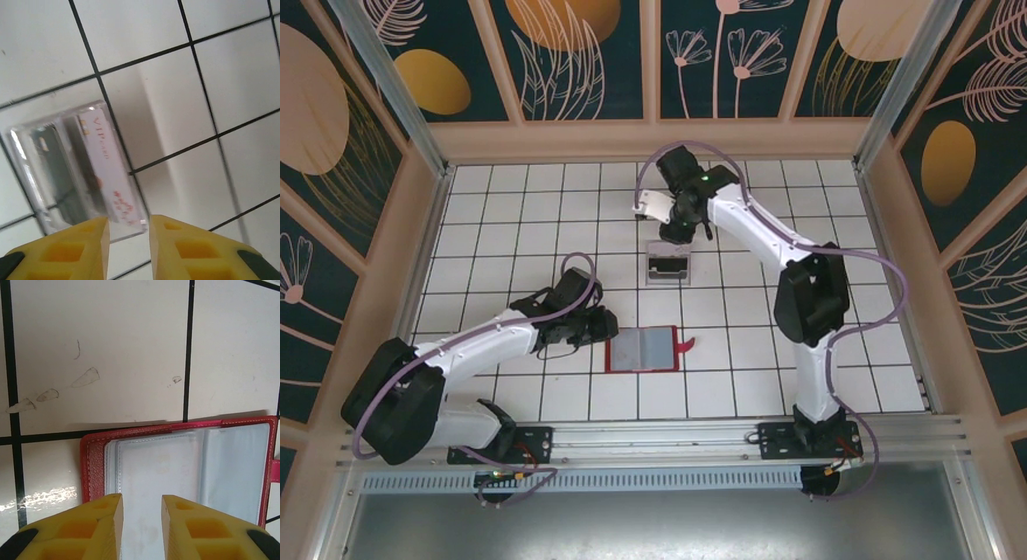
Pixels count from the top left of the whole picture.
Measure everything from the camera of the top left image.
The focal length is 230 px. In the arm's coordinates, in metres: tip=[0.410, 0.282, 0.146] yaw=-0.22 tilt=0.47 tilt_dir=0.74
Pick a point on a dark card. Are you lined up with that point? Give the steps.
Dark card: at (54, 169)
Where the gripper would land: (96, 177)
Offset right in the image ≈ -0.031 m
Offset up in the image ≈ 0.006 m
Image right, in the arm's axes = (cos(yaw), sin(yaw)) = (cos(-0.22), sin(-0.22)) = (0.976, -0.218)
Image up, in the arm's axes = (-sin(yaw), cos(yaw)) = (0.218, 0.976)
Move = offset right × image right + offset up × image up = -0.031 × (0.976, -0.218) + 0.006 × (0.218, 0.976) = (-0.029, 0.013) m
Goal = tip + move = (0.410, 0.282) + (-0.029, 0.013) = (0.381, 0.295) m
Distance to move = √((-0.029)² + 0.013²) = 0.032 m
Lined up (within 0.02 m)? 0.032 ≥ 0.02, so no
